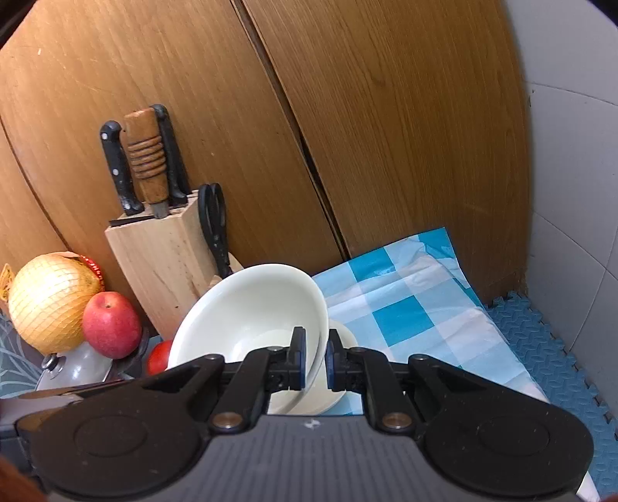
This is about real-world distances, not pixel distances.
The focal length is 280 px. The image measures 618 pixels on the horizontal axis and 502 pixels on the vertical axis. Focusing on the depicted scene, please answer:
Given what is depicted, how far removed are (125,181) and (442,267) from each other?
1.300ft

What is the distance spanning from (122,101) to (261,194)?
221mm

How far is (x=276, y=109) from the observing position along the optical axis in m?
0.296

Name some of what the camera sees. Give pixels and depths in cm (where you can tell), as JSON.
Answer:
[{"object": "netted pomelo", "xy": [50, 301]}, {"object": "wooden cabinet doors", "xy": [386, 116], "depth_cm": 31.0}]

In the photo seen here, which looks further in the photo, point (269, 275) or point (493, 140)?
point (493, 140)

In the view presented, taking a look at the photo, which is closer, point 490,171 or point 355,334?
point 355,334

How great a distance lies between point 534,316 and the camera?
0.498 m

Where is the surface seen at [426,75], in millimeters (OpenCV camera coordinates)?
(146, -243, 282)

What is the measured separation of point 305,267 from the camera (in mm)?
419

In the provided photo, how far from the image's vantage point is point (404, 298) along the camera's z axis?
33.5 cm

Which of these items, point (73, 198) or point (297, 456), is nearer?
point (297, 456)

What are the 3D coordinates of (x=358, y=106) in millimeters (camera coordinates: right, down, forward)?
(56, -191, 299)

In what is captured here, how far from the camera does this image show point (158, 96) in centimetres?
25.6

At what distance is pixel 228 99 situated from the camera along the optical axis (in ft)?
0.914

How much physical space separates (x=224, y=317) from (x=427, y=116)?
335 mm

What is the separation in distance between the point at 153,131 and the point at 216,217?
116mm

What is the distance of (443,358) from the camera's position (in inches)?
9.86

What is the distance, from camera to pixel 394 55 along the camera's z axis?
265mm
